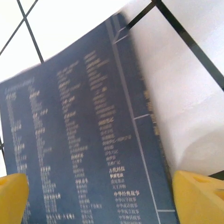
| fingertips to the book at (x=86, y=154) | 0.03m |
